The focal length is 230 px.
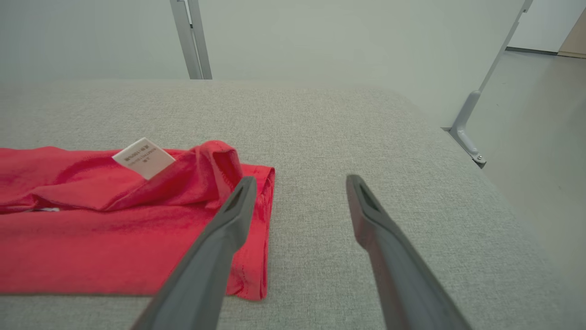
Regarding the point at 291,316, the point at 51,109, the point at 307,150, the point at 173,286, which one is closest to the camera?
the point at 173,286

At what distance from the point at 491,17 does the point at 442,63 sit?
0.176 meters

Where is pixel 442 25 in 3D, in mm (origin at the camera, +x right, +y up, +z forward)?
(462, 426, 679)

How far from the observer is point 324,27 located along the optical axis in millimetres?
682

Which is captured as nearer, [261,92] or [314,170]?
[314,170]

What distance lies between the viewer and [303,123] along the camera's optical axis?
0.318 meters

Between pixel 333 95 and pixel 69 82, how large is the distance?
512mm

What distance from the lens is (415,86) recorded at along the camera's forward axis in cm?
80.6

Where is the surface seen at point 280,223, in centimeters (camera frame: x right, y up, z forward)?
(-1.0, -5.3, 20.1)

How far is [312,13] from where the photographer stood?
2.153 feet

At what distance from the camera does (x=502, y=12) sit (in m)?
0.649

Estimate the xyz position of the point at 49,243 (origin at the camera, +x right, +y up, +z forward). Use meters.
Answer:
(-0.184, -0.060, 0.162)

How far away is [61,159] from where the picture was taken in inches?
7.67

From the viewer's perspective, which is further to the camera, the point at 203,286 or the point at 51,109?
the point at 51,109

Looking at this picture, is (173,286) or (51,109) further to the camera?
(51,109)

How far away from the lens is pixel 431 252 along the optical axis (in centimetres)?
19.3

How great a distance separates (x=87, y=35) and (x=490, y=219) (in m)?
1.039

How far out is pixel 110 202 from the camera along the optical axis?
6.72 inches

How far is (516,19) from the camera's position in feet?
2.154

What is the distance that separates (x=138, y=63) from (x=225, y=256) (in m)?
0.878

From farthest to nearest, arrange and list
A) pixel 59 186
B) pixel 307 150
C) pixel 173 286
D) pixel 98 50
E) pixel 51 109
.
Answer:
pixel 98 50 > pixel 51 109 > pixel 307 150 > pixel 59 186 > pixel 173 286

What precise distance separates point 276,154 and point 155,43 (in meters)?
0.685

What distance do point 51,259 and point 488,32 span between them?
1074mm
